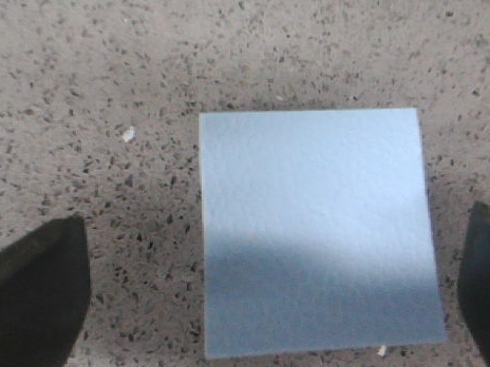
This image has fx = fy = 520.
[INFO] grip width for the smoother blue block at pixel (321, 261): 5.7 centimetres
